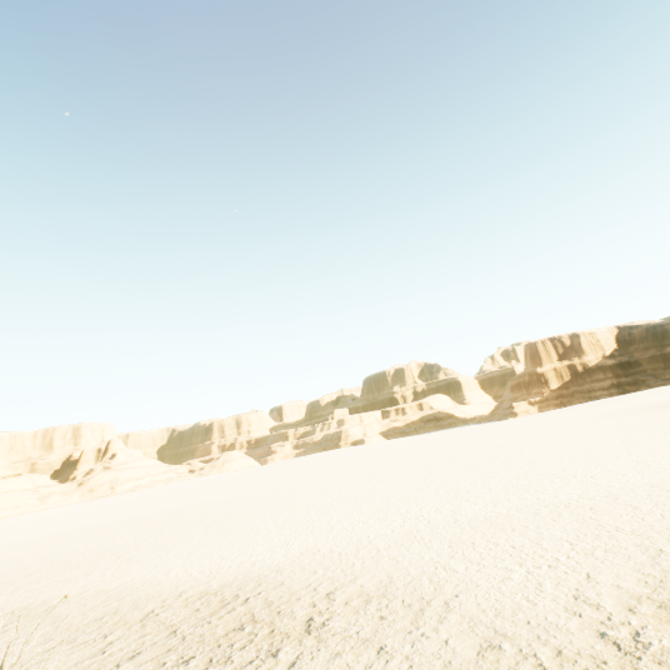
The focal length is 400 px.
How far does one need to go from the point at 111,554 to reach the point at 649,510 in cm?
1666

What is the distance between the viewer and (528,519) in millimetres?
8596

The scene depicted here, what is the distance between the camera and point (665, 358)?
75466 millimetres

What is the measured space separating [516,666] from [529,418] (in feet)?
239

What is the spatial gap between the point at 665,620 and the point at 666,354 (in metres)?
94.0

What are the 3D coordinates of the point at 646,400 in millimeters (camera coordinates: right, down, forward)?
(40454, 8517, 50633)

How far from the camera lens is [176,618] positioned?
23.4 feet

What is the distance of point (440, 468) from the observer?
21.5m

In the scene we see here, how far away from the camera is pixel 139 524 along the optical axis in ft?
78.0

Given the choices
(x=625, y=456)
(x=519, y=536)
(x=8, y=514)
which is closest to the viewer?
(x=519, y=536)

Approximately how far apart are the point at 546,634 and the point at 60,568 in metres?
16.3

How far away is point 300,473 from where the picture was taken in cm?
4281

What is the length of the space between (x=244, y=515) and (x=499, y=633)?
1584cm

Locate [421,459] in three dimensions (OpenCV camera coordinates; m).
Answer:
(6.46, 9.12, 29.50)

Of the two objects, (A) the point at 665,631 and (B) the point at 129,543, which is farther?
(B) the point at 129,543

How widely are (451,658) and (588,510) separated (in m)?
5.80

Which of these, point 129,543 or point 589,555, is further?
point 129,543

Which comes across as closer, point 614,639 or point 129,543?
point 614,639

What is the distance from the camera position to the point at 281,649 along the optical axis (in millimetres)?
5195

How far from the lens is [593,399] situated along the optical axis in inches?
2954

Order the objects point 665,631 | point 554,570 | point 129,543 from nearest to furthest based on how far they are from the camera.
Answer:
point 665,631
point 554,570
point 129,543

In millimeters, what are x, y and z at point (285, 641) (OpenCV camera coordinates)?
(-621, 3974, 5375)

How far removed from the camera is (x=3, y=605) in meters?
10.7
